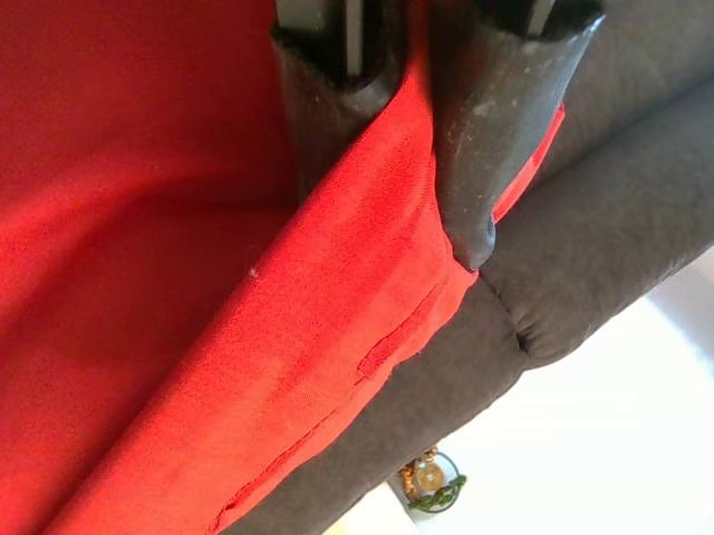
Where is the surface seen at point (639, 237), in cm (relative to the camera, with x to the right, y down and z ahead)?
(39.4, -4.8, 61.6)

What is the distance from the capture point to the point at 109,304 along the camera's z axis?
3.09 inches

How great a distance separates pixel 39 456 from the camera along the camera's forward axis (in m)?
0.076

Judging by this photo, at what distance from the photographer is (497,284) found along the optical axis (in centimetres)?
62.1

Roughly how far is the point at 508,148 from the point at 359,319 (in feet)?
0.104

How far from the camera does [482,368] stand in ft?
1.930

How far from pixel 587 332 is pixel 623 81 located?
0.394 meters

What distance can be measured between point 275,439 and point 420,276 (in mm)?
38

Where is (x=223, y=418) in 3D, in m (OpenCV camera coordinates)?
(-0.021, 0.022, 0.066)

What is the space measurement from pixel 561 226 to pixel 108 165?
2.087 feet

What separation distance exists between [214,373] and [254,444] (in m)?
0.020

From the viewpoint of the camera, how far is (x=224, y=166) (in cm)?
7.4

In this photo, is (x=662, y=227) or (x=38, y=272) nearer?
(x=38, y=272)

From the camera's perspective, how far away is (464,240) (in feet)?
0.237

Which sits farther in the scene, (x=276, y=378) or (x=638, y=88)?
(x=638, y=88)

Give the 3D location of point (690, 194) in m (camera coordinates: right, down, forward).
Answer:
(0.476, -0.112, 0.629)

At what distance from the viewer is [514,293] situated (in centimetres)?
61.5

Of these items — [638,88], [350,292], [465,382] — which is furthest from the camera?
[638,88]

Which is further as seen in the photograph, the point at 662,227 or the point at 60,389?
the point at 662,227

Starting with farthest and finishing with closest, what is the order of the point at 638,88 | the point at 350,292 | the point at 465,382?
the point at 638,88 > the point at 465,382 > the point at 350,292

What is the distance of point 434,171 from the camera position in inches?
2.38

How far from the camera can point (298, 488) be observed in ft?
1.714
